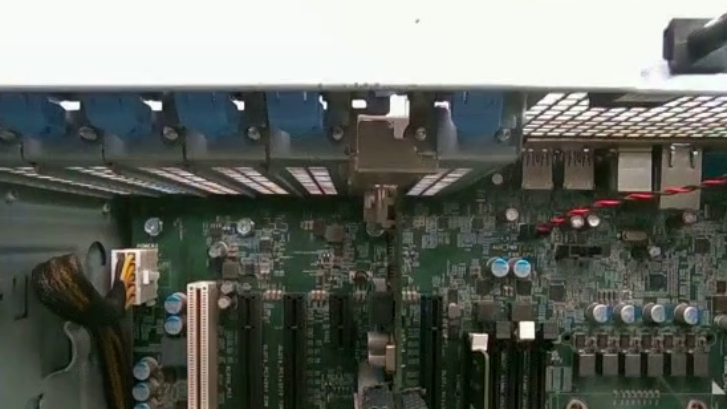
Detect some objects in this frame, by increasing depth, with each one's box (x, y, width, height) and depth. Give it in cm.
- blue silver capacitor: [163, 292, 24, 23]; 23.0 cm
- blue silver capacitor: [163, 315, 21, 21]; 23.0 cm
- blue silver capacitor: [133, 356, 26, 25]; 23.0 cm
- blue silver capacitor: [131, 378, 28, 24]; 23.0 cm
- blue silver capacitor: [487, 258, 22, 21]; 23.1 cm
- blue silver capacitor: [508, 258, 24, 21]; 23.1 cm
- black memory slot: [329, 293, 25, 68]; 23.3 cm

